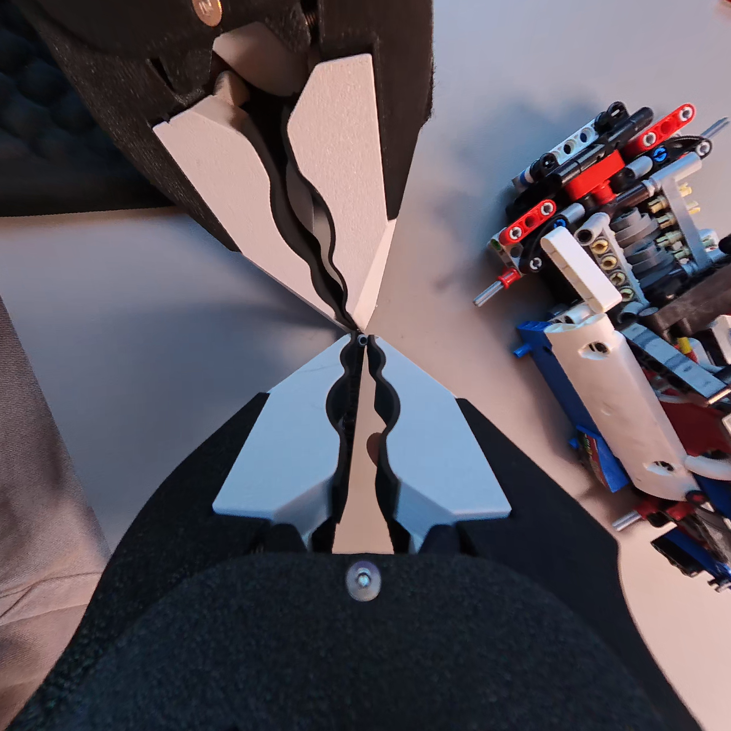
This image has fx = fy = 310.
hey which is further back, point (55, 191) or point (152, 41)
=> point (55, 191)
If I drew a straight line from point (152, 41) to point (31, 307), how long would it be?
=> roughly 157 millimeters
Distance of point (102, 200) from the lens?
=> roughly 140 millimeters
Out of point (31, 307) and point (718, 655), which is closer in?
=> point (31, 307)
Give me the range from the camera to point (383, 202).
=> roughly 97 millimeters
